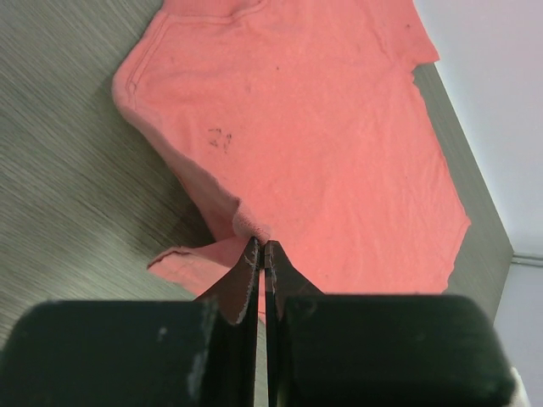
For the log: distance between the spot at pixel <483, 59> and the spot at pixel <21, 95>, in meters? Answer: 0.687 meters.
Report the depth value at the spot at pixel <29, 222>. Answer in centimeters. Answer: 24.8 centimeters.
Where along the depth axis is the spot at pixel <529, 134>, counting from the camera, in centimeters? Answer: 65.6 centimeters.
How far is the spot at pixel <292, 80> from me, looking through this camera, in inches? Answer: 15.8 inches.
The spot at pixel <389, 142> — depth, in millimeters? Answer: 528 millimeters.
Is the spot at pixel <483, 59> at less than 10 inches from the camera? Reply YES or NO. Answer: NO.
